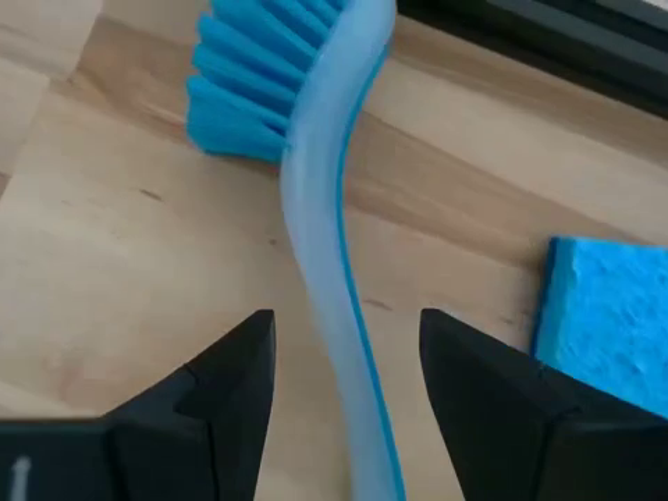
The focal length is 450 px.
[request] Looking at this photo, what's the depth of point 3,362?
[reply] Roughly 129mm
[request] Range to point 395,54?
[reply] Roughly 151mm
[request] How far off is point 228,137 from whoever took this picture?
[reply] Roughly 123mm
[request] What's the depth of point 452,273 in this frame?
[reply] Roughly 149mm
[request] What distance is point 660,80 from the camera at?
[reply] Roughly 147mm
